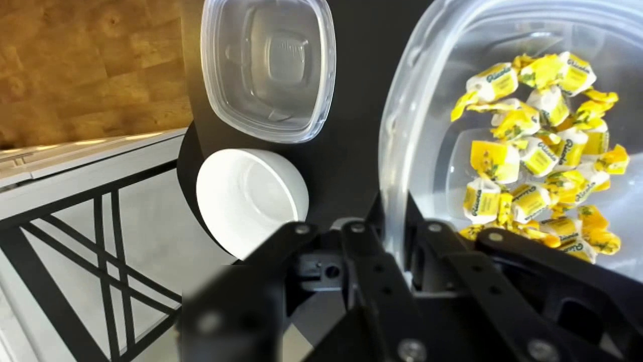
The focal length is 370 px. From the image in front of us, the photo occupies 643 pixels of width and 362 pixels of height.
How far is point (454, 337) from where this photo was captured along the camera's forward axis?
8.3 cm

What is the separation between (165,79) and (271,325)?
1.679 m

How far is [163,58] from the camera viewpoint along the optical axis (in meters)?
1.527

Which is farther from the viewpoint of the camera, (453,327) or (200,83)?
(200,83)

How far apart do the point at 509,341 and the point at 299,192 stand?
39.0cm

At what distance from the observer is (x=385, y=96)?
405mm

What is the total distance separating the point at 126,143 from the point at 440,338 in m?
1.457

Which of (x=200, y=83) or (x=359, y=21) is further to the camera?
(x=200, y=83)

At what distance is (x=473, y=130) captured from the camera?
0.212 m

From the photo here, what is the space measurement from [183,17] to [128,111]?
4.720ft

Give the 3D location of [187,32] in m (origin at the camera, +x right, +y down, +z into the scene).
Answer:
(-0.185, -0.203, 0.501)

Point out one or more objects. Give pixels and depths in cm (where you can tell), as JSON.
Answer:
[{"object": "empty clear container", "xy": [287, 60]}, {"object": "white bowl", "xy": [251, 196], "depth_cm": 53.7}]

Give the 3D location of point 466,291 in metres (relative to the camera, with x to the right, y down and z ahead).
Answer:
(0.036, 0.028, 0.093)

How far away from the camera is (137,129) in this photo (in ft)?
5.735

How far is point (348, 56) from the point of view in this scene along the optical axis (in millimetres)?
406

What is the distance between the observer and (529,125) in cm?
19.0

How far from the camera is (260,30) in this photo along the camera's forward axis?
1.451ft

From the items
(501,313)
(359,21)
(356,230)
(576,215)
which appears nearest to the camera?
(501,313)
